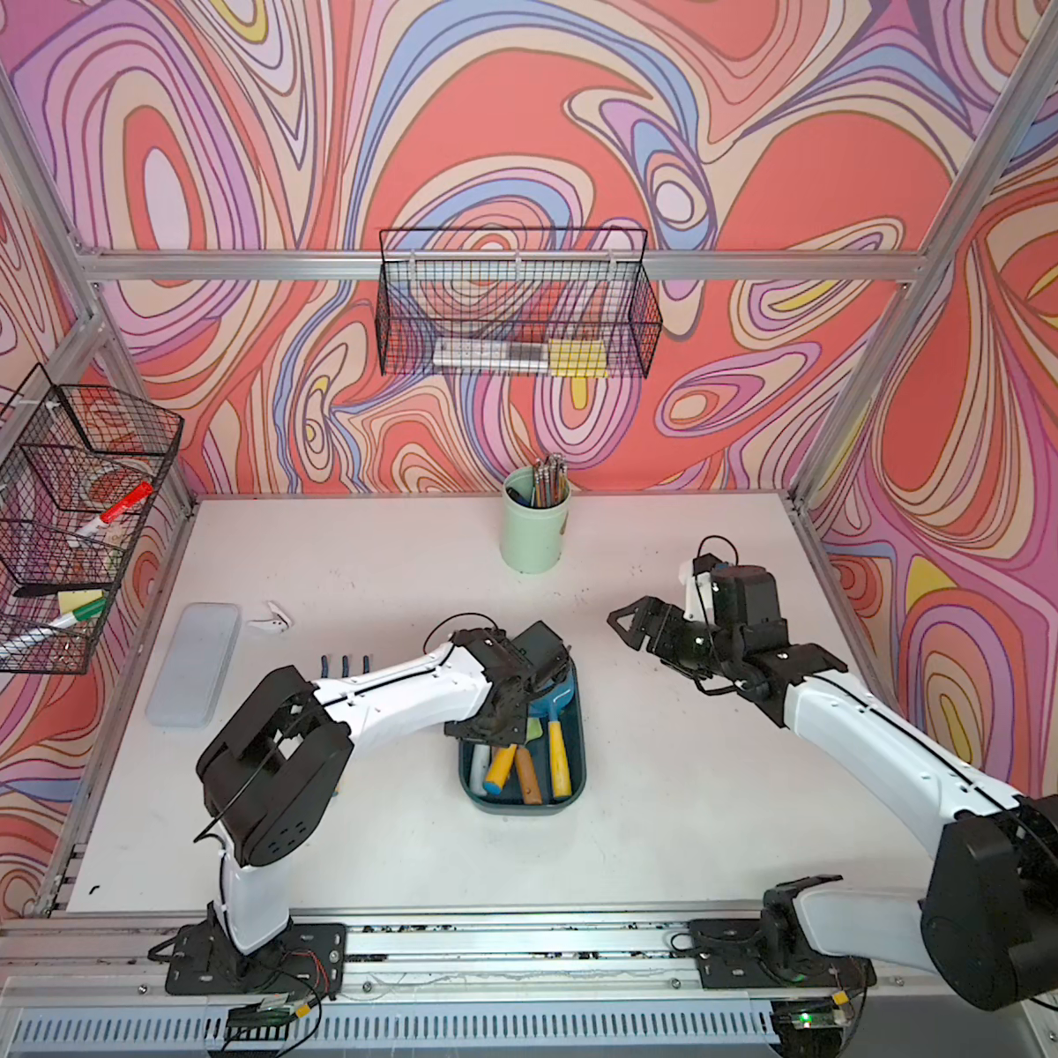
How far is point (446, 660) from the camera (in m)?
0.603
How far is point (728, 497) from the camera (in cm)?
127.6
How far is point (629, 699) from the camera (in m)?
0.965
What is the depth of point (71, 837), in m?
0.891
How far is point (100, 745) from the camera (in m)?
0.970
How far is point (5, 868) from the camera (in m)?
0.782
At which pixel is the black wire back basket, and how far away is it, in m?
(510, 301), 0.990 m
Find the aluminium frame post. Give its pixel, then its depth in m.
(875, 376), 1.046 m
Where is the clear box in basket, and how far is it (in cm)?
(517, 354), 83.5 cm
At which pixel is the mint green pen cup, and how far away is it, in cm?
(535, 500), 106.3 cm
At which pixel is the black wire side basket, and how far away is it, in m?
(12, 571), 0.748 m
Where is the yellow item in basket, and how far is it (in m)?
(584, 357), 0.936 m
